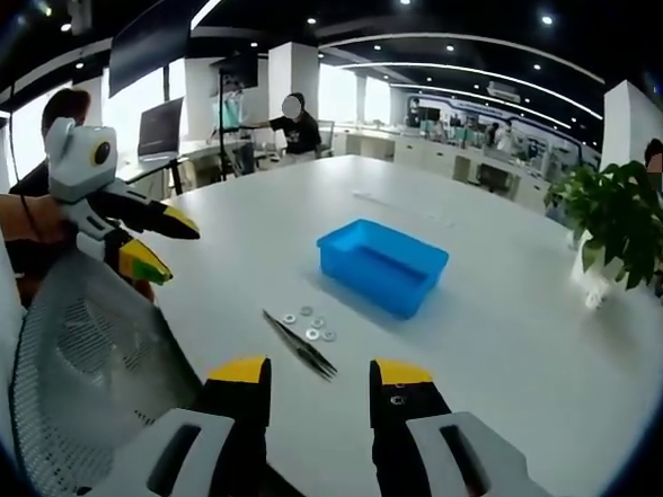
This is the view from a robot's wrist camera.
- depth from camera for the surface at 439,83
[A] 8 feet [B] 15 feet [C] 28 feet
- [B] 15 feet
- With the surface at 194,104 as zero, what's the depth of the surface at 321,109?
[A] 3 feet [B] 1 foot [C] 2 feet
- [A] 3 feet
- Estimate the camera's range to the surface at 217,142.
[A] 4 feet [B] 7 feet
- [B] 7 feet
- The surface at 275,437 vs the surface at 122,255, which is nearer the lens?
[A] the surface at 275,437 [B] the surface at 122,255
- [B] the surface at 122,255
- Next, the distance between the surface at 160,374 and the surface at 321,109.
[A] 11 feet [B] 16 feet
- [B] 16 feet
